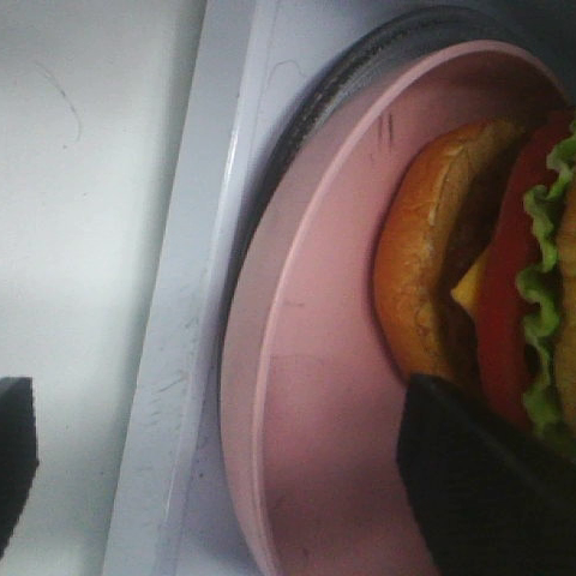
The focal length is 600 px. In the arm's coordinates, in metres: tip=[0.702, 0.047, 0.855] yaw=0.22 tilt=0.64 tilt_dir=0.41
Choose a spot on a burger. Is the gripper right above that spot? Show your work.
Burger: at (483, 264)
Going straight down, the gripper lands at: (34, 298)
Error right in the picture ≈ 0.092 m
Error up in the picture ≈ 0.019 m
Picture right, in the arm's axes = (cos(yaw), sin(yaw)) = (cos(0.22), sin(0.22)) = (0.976, 0.218)
Picture up, in the arm's axes = (-sin(yaw), cos(yaw)) = (-0.218, 0.976)
Move = error right · picture right + error up · picture up = 0.092 · (0.976, 0.218) + 0.019 · (-0.218, 0.976) = (0.086, 0.039) m
Target = tip + move = (0.702, 0.047) + (0.086, 0.039) = (0.788, 0.086) m
Length of the move = √(0.086² + 0.039²) = 0.094 m
Lined up (within 0.02 m)? 0.094 ≥ 0.02, so no
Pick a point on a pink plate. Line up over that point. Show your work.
Pink plate: at (315, 395)
Going straight down, the gripper lands at: (34, 298)
Error right in the picture ≈ 0.069 m
Error up in the picture ≈ -0.030 m
Picture right, in the arm's axes = (cos(yaw), sin(yaw)) = (cos(0.22), sin(0.22)) = (0.976, 0.218)
Picture up, in the arm's axes = (-sin(yaw), cos(yaw)) = (-0.218, 0.976)
Move = error right · picture right + error up · picture up = 0.069 · (0.976, 0.218) + (-0.030) · (-0.218, 0.976) = (0.074, -0.014) m
Target = tip + move = (0.702, 0.047) + (0.074, -0.014) = (0.776, 0.033) m
Length of the move = √(0.074² + (-0.014)²) = 0.075 m
Lined up already (within 0.02 m)? 0.075 ≥ 0.02, so no
